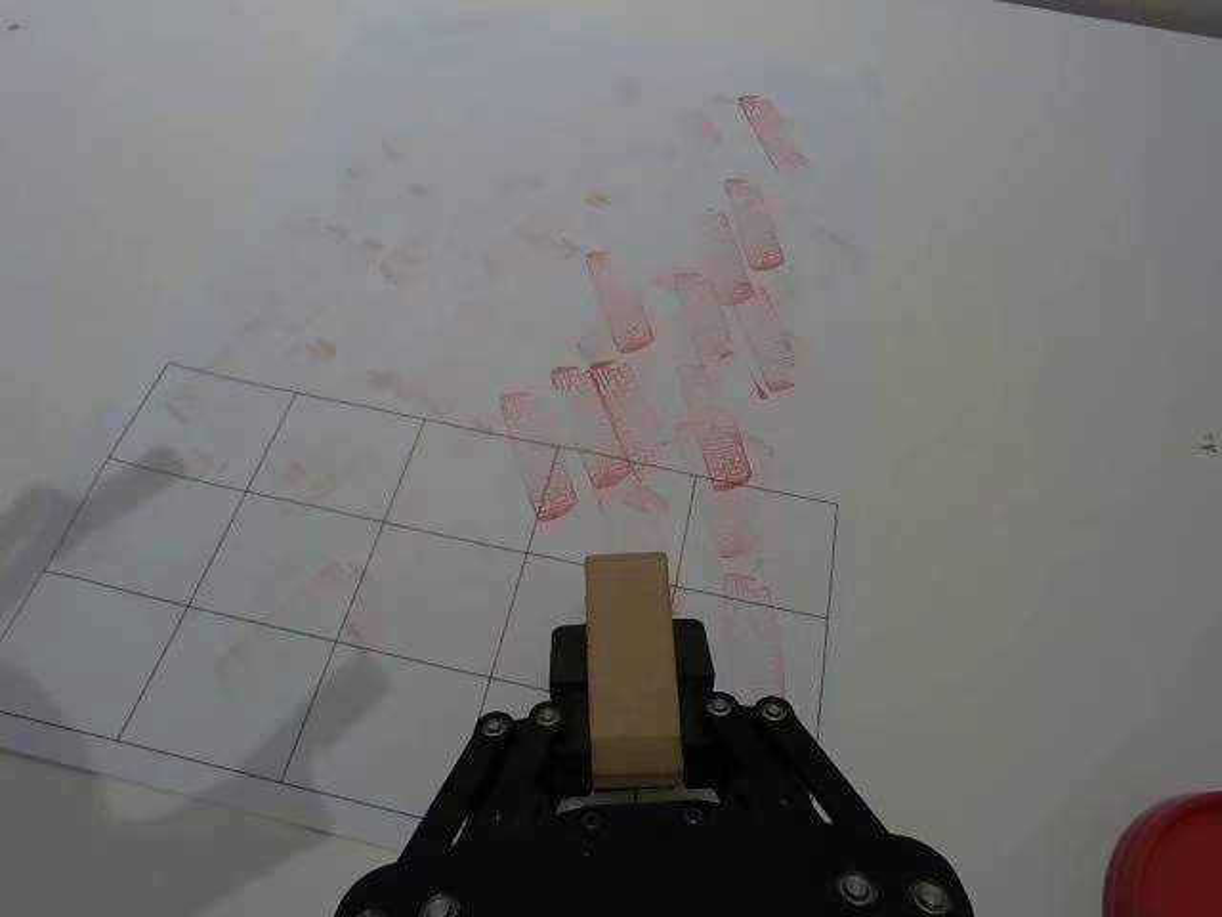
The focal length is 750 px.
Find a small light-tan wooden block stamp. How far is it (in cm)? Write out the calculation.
Position in the image: (631, 639)
Edge pixels: (627, 555), (638, 786)
Span in pixels = sqrt((638 - 627)^2 + (786 - 555)^2) = 231 px
Physical span ≈ 4.6 cm
Distance = focal length * physical span / span in pixels = 750 * 4.6 / 231 = 14.9 cm
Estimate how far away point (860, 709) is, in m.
0.163
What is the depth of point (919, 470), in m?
0.189
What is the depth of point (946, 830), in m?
0.153
